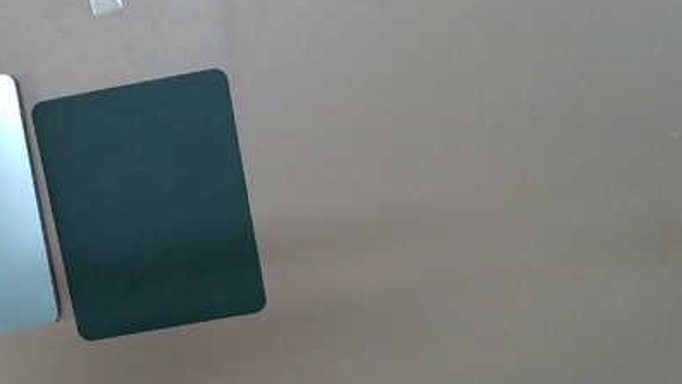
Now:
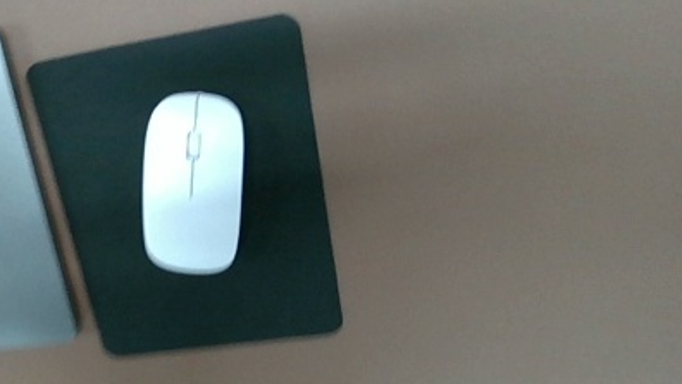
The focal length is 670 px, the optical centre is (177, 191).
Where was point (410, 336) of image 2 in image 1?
[317, 313]
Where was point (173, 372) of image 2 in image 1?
[134, 353]
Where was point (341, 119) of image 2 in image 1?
[258, 143]
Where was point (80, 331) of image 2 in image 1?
[60, 317]
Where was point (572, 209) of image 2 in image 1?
[421, 207]
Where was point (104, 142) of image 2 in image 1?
[87, 160]
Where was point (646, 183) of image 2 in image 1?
[467, 187]
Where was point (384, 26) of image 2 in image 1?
[284, 78]
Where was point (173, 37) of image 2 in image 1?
[140, 83]
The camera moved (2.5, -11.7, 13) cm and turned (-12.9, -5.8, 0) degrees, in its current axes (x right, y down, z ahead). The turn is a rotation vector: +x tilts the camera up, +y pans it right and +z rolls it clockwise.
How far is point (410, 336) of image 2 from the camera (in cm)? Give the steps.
In image 1: (317, 313)
Lens distortion: small
Corrected for the turn = (317, 313) rotated by (12.9, 5.8, 0) degrees = (387, 162)
Shift in y = 162 - 336 = -174 px
Pixels from centre = 162 - 191 = -29 px
Depth = (focal length * move down - pixels from centre * move ahead) / shift = (670 * (-11.7) - (-29) * 13) / (-174) = (-7839 - (-377)) / (-174) = -7462 / (-174) = 42.9 cm
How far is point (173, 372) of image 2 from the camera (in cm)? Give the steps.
In image 1: (134, 353)
Lens distortion: small
Corrected for the turn = (134, 353) rotated by (12.9, 5.8, 0) degrees = (202, 199)
Shift in y = 199 - 372 = -173 px
Pixels from centre = 199 - 191 = 8 px
Depth = (focal length * move down - pixels from centre * move ahead) / shift = (670 * (-11.7) - 8 * 13) / (-173) = (-7839 - 104) / (-173) = -7943 / (-173) = 45.9 cm
